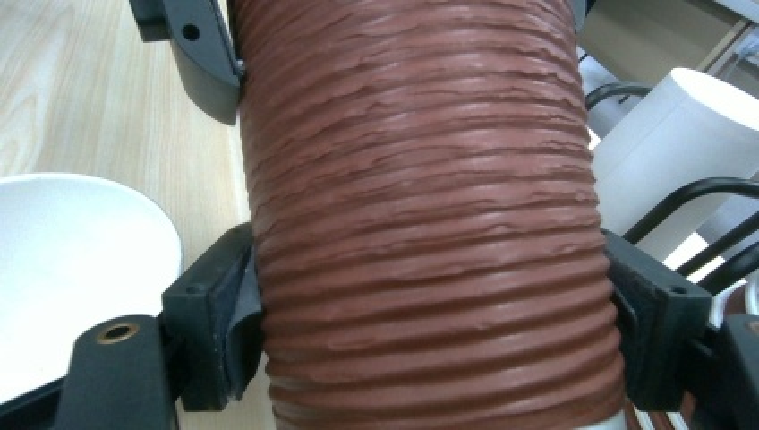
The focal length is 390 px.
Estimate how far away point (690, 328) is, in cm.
6.3
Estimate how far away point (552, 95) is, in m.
0.06
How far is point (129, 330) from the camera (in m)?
0.06
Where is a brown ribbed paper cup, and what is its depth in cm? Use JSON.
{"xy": [435, 287], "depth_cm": 5.3}
